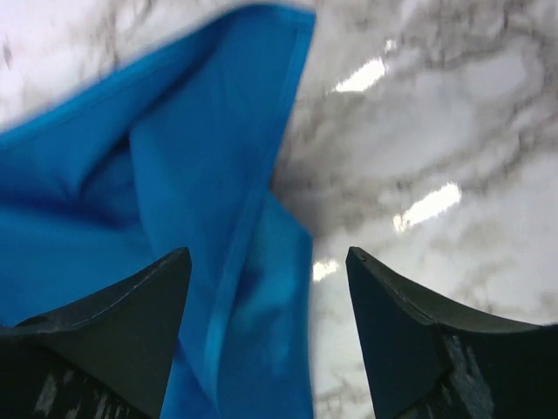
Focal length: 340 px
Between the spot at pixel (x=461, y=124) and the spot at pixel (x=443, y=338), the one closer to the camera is the spot at pixel (x=443, y=338).
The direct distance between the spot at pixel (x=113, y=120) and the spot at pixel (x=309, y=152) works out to 12.0 cm.
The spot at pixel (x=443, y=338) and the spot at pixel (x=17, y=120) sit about 28.9 cm from each other.
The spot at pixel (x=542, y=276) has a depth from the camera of 21.1 cm.
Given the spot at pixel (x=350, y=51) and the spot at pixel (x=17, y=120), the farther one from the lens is the spot at pixel (x=17, y=120).
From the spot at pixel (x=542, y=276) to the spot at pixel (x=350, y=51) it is 18.1 cm.
